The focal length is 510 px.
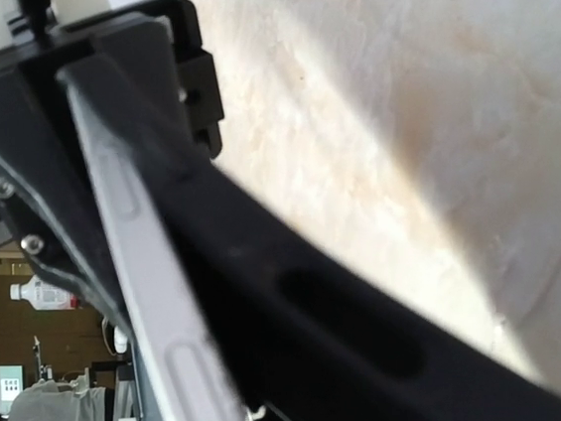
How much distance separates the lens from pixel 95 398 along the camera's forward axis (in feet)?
8.666

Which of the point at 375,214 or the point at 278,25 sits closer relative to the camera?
the point at 375,214

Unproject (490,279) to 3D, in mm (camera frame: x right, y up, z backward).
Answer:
(58, -19, -132)

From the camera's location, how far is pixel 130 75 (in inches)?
4.84

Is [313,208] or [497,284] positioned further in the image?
[313,208]

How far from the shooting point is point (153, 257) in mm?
67

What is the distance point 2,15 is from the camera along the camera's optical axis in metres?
0.140

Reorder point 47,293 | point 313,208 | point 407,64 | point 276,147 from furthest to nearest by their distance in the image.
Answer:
point 47,293 > point 276,147 > point 313,208 > point 407,64

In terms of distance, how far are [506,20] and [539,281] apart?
7.1cm

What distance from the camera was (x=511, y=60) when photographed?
0.413 feet

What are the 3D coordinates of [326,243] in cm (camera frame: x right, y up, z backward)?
(2.0, -1.5, -22.3)

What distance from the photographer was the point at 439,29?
154mm

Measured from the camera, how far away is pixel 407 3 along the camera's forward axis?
0.554 feet

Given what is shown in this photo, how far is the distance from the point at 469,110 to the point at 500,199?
29 millimetres

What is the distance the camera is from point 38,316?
414.9cm

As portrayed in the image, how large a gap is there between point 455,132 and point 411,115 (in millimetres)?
23

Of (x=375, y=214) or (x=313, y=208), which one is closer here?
(x=375, y=214)

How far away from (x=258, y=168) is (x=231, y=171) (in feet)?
0.178

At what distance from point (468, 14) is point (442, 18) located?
1.2cm

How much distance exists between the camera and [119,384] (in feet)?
2.773

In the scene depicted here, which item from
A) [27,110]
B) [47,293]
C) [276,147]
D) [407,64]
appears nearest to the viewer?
[27,110]

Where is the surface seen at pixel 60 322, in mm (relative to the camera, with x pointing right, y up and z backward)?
(-1947, -982, -4208)

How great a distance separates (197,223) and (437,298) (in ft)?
0.354
